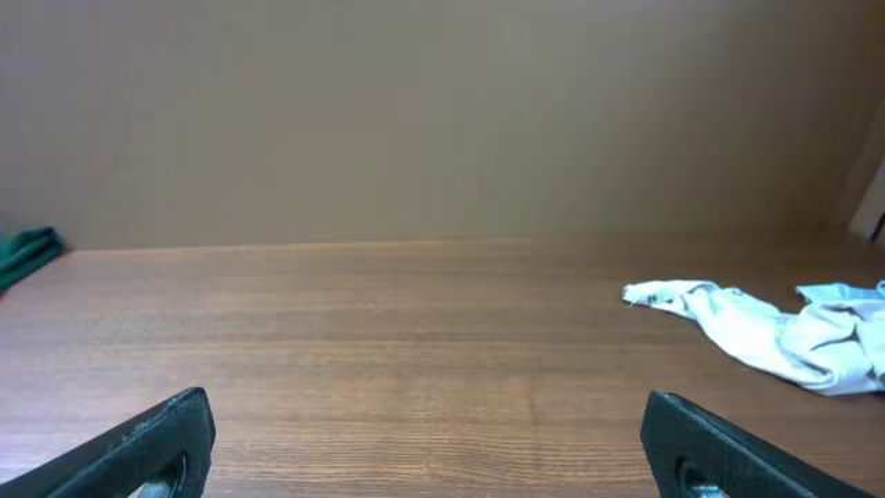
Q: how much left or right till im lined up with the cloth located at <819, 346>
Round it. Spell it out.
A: Thirty-one centimetres to the right
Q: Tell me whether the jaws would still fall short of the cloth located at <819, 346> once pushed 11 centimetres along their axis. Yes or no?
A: Yes
